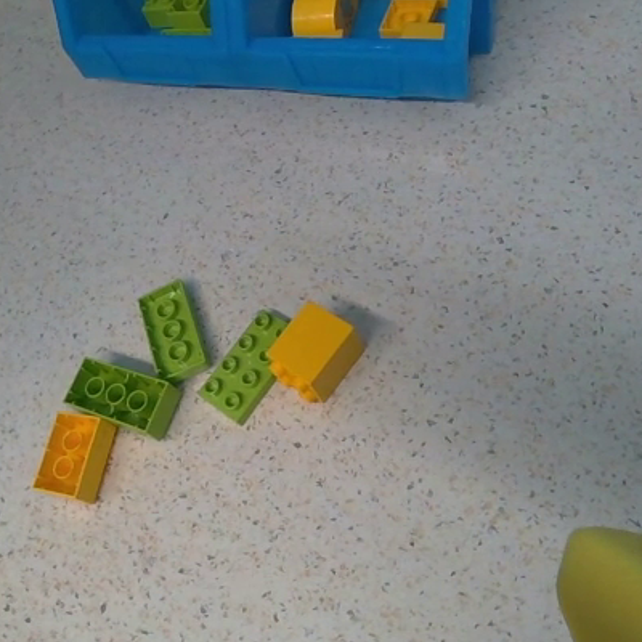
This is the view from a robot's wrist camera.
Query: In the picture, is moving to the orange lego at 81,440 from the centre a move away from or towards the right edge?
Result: away from
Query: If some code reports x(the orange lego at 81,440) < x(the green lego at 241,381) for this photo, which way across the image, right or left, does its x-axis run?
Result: right
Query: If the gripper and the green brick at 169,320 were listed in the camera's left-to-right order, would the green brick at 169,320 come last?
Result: no
